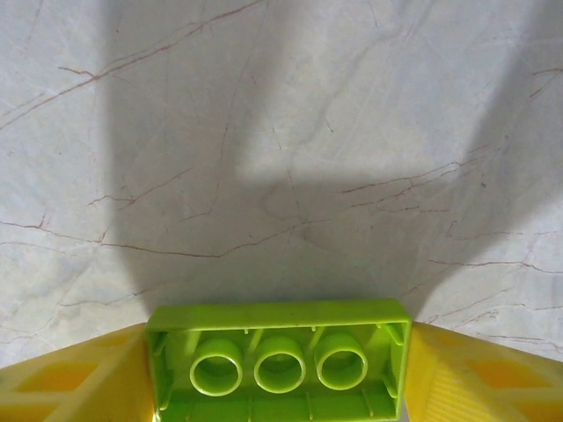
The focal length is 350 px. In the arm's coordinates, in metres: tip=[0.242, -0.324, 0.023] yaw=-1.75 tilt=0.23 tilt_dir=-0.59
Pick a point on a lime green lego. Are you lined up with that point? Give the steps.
Lime green lego: pixel (276, 360)
Spot straight below the gripper: (279, 342)
Offset right in the picture ≈ 0.000 m
Offset up in the picture ≈ -0.004 m
Picture right, in the arm's axes = (cos(yaw), sin(yaw)) = (cos(-1.75), sin(-1.75)) = (-0.178, -0.984)
Picture up, in the arm's axes = (-sin(yaw), cos(yaw)) = (0.984, -0.178)
Move = offset right × picture right + offset up × picture up = 0.000 × (-0.178, -0.984) + (-0.004) × (0.984, -0.178) = (-0.004, 0.001) m
New position = tip + move = (0.242, -0.324) + (-0.004, 0.001) = (0.238, -0.323) m
Distance to move = √((-0.004)² + 0.001²) = 0.004 m
Lined up (within 0.02 m)? 0.004 < 0.02, so yes
